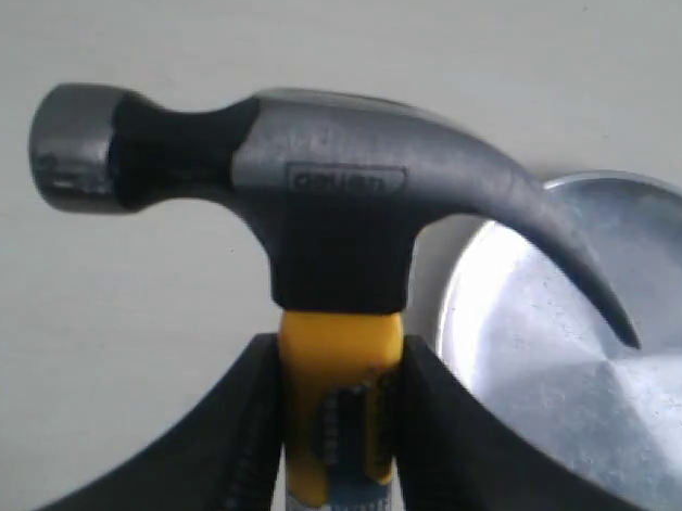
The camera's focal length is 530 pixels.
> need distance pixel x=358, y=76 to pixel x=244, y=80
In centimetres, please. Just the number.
6.6
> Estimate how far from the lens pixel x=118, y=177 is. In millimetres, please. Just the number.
83
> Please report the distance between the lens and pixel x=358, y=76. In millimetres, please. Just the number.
310
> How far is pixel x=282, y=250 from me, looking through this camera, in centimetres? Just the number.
9.0
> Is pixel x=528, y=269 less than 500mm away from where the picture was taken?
yes
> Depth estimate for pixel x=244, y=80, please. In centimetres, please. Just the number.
30.1
